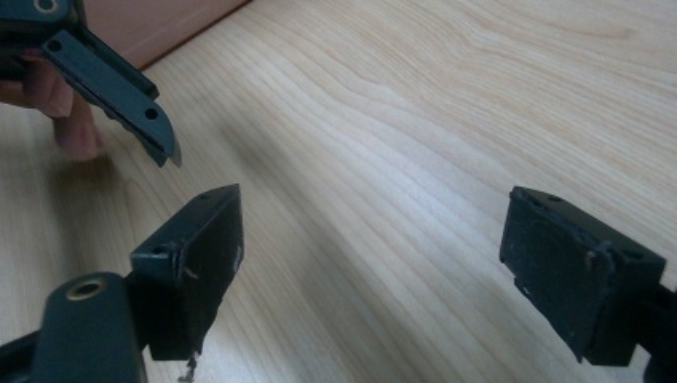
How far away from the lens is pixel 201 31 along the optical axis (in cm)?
23.9

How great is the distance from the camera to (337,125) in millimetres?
167

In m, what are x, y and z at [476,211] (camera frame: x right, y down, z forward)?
(0.052, 0.008, 0.130)

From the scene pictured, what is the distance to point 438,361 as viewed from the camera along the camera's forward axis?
0.354 ft

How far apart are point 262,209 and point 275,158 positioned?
27 mm

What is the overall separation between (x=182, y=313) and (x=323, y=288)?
2.75 inches

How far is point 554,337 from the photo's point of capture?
10.4 centimetres

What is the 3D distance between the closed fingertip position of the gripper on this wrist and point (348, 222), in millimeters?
28

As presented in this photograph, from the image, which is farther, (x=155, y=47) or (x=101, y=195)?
(x=155, y=47)

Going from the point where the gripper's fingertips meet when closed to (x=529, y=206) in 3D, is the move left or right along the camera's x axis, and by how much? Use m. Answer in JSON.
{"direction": "right", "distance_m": 0.037}

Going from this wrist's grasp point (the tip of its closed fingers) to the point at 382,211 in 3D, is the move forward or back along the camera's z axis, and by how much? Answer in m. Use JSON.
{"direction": "forward", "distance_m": 0.027}

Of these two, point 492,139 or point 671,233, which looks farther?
point 492,139

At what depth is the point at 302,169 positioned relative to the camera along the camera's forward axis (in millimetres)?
158

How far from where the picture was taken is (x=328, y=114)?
17.3 centimetres

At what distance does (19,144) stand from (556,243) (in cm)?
28.7

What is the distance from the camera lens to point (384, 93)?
171 millimetres

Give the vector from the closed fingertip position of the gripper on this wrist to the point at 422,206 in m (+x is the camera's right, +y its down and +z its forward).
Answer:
(0.024, 0.000, 0.024)

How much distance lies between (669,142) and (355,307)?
0.427 ft

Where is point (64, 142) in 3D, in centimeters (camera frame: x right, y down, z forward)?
(-12.6, -2.2, 15.9)

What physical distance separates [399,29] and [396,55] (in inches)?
0.84

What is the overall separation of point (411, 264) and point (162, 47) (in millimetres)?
212

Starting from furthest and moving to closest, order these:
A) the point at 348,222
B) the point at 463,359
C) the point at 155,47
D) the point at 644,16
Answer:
the point at 155,47 > the point at 644,16 > the point at 348,222 > the point at 463,359

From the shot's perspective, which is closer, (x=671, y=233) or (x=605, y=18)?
(x=671, y=233)

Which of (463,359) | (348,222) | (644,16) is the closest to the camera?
(463,359)

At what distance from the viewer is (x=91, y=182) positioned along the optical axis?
0.185m

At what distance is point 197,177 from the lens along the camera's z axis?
6.68 inches

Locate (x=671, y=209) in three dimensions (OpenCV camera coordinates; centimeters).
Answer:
(11.1, 0.6, 11.5)
